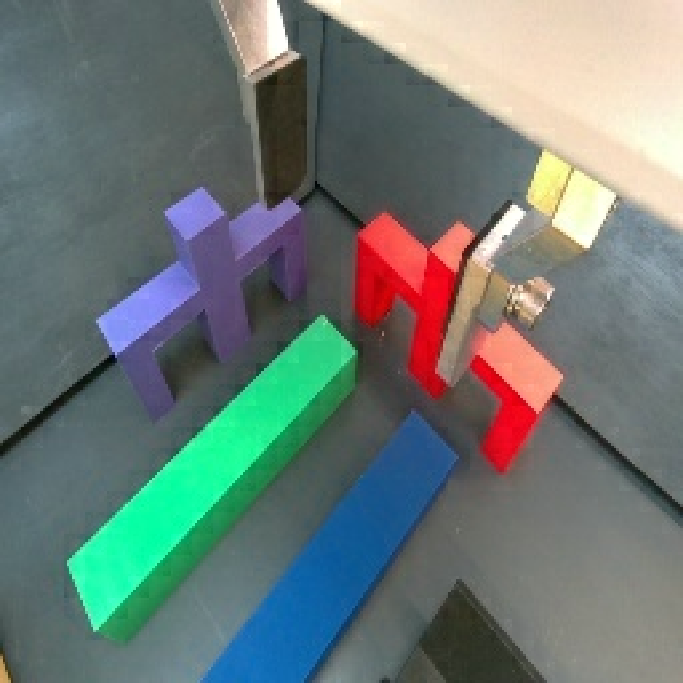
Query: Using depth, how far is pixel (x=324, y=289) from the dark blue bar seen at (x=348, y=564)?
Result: 0.193 m.
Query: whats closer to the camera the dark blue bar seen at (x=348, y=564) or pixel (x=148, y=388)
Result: The dark blue bar seen at (x=348, y=564).
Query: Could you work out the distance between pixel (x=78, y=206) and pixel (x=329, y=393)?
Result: 0.220 m.
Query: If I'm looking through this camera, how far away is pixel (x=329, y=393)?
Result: 0.299 m.
